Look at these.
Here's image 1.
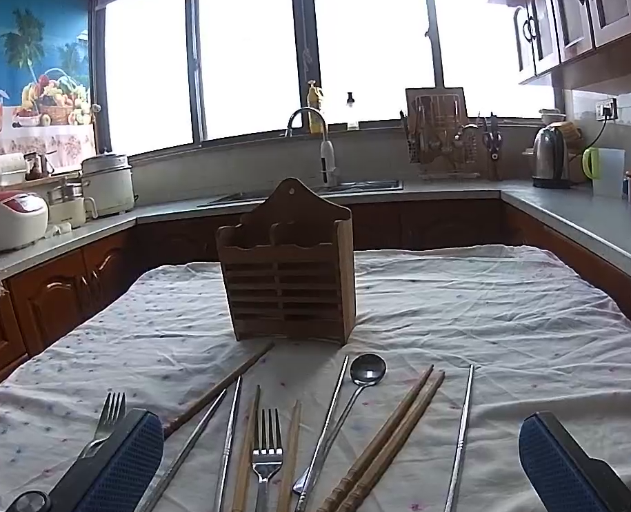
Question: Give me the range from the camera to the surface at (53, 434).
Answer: It's about 329 mm away.

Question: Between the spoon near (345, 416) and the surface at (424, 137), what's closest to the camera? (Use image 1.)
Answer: The spoon near (345, 416).

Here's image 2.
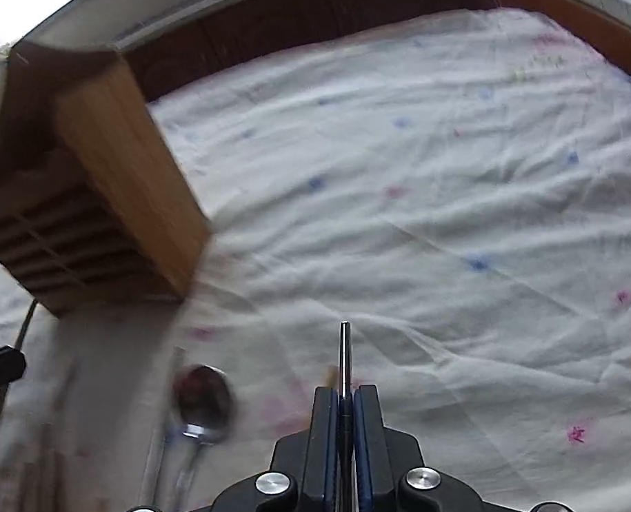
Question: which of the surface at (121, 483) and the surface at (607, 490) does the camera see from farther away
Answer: That's the surface at (121, 483).

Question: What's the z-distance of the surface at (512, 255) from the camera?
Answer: 193 mm or so.

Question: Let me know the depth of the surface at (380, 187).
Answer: 262 mm from the camera.

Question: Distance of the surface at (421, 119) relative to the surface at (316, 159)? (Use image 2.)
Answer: Estimated: 85 mm.

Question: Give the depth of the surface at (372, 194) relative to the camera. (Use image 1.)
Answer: About 1479 mm from the camera.

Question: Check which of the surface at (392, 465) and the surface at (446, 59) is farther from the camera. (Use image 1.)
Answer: The surface at (446, 59), it's more distant.

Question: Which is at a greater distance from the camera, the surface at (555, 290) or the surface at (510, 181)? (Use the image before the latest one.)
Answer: It's the surface at (510, 181).

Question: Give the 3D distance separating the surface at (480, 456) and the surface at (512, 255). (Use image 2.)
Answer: ~101 mm

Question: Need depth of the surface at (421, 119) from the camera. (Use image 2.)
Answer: 303 mm from the camera.

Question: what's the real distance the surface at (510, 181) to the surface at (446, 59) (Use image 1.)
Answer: Estimated: 782 mm.

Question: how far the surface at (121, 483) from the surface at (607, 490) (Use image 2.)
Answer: It's about 214 mm.

